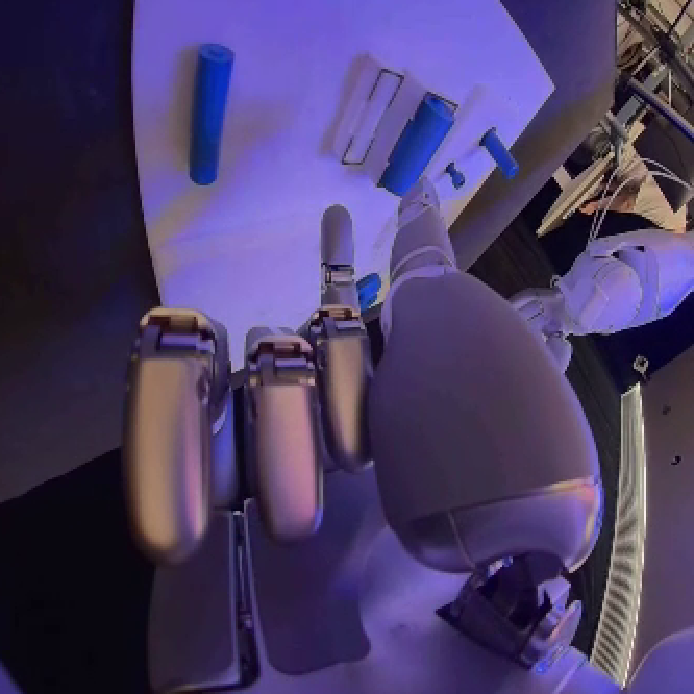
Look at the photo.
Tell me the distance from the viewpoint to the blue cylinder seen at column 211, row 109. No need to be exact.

around 9 centimetres

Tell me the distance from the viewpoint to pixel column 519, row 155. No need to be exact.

around 32 centimetres

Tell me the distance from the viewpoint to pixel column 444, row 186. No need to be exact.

around 26 centimetres

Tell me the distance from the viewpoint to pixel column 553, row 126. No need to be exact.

around 30 centimetres

